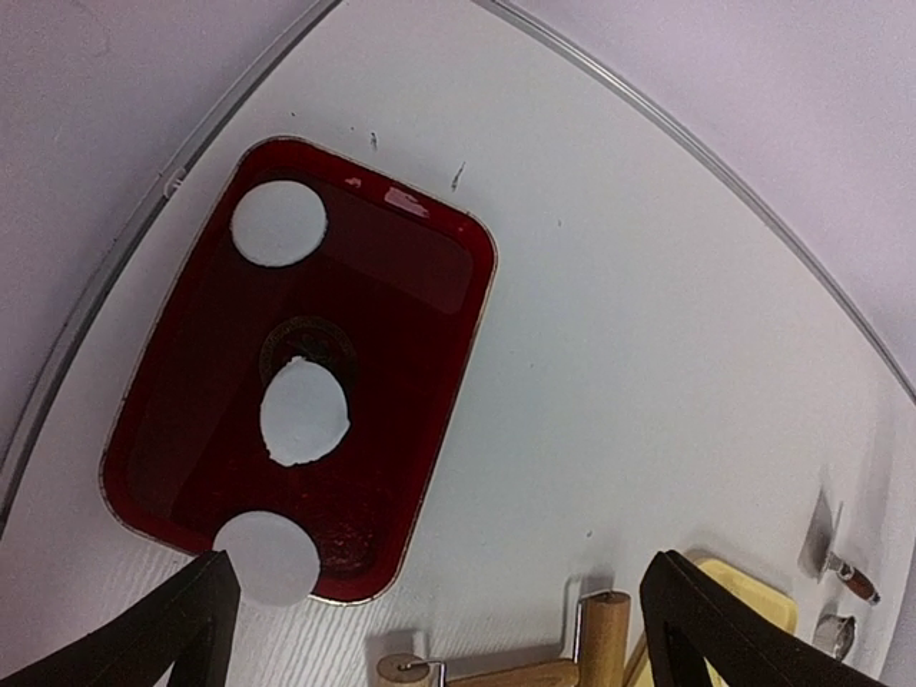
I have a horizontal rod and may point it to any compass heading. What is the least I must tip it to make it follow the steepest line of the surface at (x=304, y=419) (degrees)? 1
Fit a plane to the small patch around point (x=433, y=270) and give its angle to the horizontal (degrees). 1
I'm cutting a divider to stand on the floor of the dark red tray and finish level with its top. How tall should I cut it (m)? 0.014
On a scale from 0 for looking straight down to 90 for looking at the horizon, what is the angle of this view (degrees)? 23
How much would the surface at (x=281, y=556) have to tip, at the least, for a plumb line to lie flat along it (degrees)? 61
